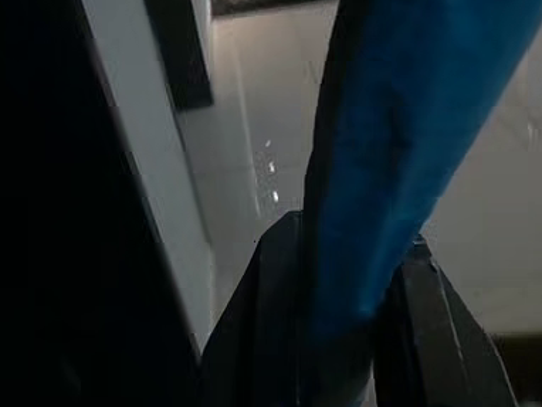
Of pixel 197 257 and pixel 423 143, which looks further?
pixel 197 257

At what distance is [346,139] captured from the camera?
0.060 meters

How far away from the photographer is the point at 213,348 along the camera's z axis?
0.242 ft

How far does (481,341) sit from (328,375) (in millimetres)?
24

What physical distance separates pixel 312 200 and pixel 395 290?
0.019 meters

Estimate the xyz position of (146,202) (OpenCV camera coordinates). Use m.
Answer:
(-0.131, -0.002, 0.615)

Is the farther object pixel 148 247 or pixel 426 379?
pixel 148 247

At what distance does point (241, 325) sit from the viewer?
0.073 metres

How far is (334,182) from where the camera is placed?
0.063 metres

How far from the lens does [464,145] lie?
0.060 metres

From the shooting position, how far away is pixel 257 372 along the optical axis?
68mm

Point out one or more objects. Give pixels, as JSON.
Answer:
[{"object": "broom", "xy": [441, 46]}]

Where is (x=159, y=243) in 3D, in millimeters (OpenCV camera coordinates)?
(-124, 44, 651)

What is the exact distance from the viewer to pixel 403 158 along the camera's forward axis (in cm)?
6.0

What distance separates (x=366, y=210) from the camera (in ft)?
0.211

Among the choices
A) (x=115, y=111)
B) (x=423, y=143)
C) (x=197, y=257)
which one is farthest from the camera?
(x=197, y=257)
